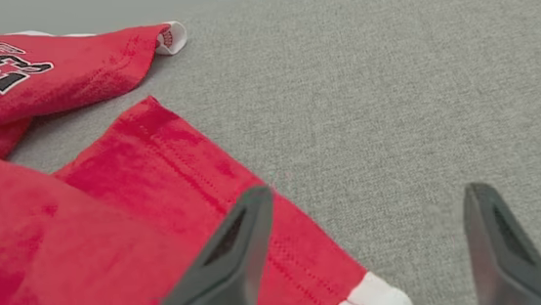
Prompt: Okay, how far behind the spot at (529, 269) does the spot at (206, 148) sit?
Response: 12.5 centimetres

Prompt: the depth at the spot at (110, 61)?
Response: 27.5 centimetres

Prompt: What distance is there between the spot at (438, 196) and the spot at (110, 61)?
Response: 19.3 centimetres

Prompt: Let me know the depth of the spot at (526, 296).
Response: 7.2 centimetres

Prompt: Is the spot at (207, 166) nearer the camera than the spot at (408, 202) is?
Response: Nope

Prompt: If I drew a straight line from the spot at (408, 202) to the spot at (206, 148), how long would it be?
Response: 8.4 centimetres

Prompt: Estimate the true distance between the spot at (207, 166) and the spot at (529, 269).
Response: 13.8 centimetres

